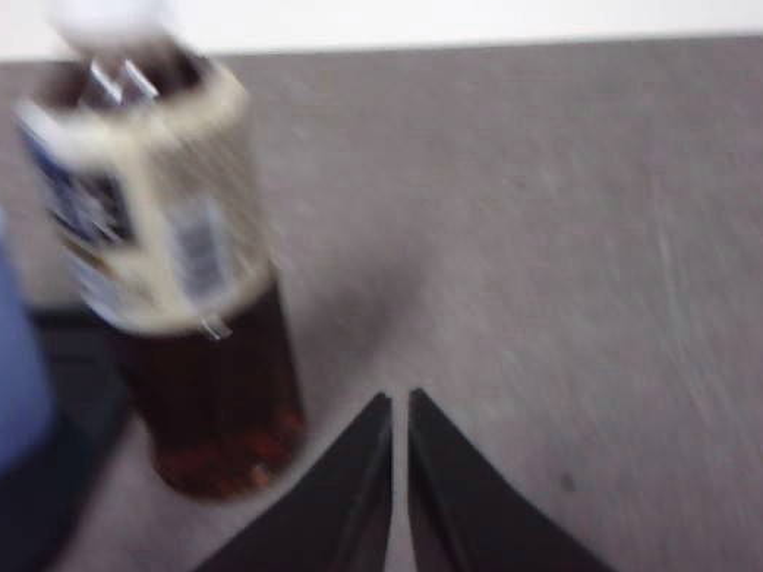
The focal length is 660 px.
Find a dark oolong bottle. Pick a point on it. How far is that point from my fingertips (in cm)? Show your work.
Where the fingertips would meet: at (402, 413), depth ≈ 12.3 cm
Dark oolong bottle: at (173, 258), depth ≈ 19.6 cm
Forward = object depth - fingertip depth = 19.6 - 12.3 = 7.3 cm
Right of the fingertips ≈ -6.7 cm
Down from the fingertips ≈ -2.9 cm
Distance = √(forward² + right² + down²) = √(7.3² + (-6.7)² + (-2.9)²) = 10.3 cm
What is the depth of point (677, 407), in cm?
30.0
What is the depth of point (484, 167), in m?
0.480
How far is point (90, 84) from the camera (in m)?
0.176
